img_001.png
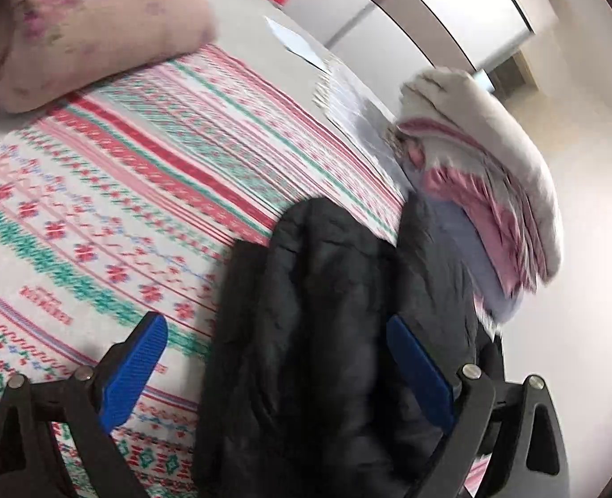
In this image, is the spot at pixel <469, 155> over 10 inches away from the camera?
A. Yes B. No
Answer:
A.
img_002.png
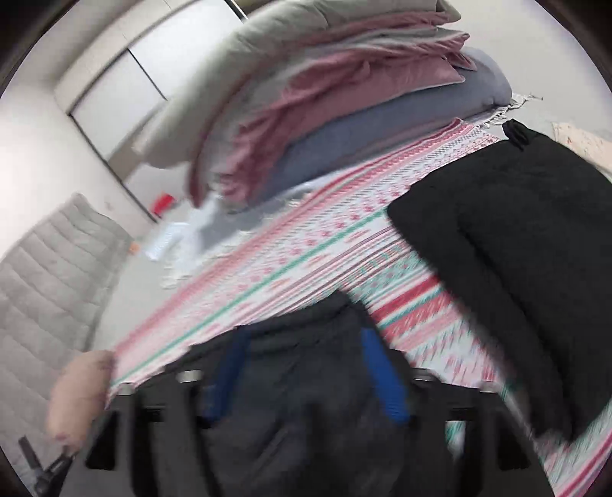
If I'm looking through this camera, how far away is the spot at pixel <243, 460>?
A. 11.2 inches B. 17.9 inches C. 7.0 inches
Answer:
C.
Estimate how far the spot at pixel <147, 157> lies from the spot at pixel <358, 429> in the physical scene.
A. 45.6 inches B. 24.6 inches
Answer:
B.
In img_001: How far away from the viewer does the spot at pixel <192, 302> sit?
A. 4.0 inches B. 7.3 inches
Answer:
B.
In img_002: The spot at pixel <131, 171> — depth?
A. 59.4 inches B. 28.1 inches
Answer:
A.
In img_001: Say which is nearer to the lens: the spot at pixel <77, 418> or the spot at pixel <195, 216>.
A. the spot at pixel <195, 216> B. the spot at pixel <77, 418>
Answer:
B.
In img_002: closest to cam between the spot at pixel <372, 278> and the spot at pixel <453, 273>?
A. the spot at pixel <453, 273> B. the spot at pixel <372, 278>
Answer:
A.
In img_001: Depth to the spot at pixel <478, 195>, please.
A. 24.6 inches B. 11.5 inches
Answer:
A.
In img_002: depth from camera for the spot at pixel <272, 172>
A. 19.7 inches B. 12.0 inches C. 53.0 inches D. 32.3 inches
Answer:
A.
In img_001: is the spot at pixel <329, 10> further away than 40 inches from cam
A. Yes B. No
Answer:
A.
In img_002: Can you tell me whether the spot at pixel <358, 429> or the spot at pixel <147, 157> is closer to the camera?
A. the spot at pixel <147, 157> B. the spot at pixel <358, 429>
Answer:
B.
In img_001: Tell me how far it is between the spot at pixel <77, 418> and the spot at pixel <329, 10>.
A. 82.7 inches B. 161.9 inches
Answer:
A.
